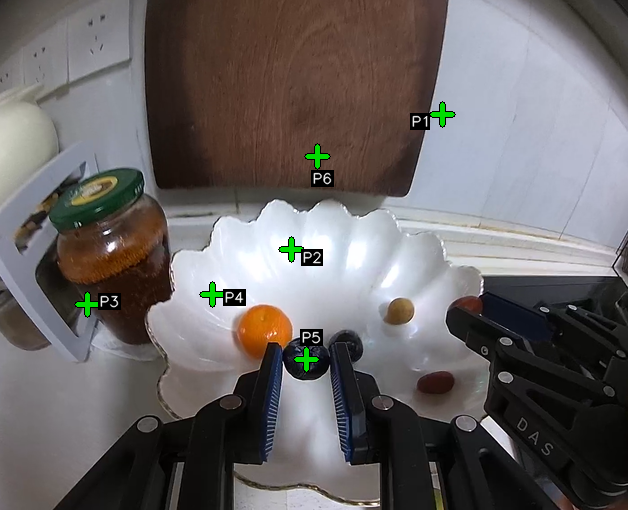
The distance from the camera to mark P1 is 25.8 cm.
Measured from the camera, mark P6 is 25.2 cm away.
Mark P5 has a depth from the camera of 11.5 cm.
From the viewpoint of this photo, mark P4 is 23.2 cm away.
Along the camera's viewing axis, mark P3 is 16.7 cm out.
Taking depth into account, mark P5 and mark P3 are 18.9 cm apart.
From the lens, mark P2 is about 29.6 cm away.
